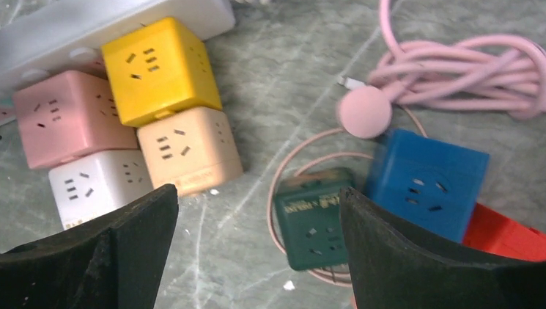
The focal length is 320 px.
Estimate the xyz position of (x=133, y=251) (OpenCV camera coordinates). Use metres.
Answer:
(-0.045, 0.031, 0.101)

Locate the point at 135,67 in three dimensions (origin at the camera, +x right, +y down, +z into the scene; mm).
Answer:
(-95, -60, 216)

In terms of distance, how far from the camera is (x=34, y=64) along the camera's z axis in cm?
21.6

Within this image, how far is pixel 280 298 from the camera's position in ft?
0.936

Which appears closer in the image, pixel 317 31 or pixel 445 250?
pixel 445 250

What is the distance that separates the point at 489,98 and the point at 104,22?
274 mm

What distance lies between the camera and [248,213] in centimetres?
28.2

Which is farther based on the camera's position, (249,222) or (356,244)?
(249,222)

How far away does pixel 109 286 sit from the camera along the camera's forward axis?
0.087 metres

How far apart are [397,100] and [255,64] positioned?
11.7cm

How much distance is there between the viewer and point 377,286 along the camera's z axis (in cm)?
9.5

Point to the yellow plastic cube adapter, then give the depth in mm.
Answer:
[161,69], 212 mm

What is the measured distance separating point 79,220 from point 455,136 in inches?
11.75

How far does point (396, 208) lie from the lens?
0.202 meters

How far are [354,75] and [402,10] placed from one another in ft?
0.201

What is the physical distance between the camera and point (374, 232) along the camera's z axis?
3.88 inches

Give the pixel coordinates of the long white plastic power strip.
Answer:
(99, 15)

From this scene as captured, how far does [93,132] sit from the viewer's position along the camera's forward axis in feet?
0.746

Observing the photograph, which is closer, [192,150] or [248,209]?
[192,150]
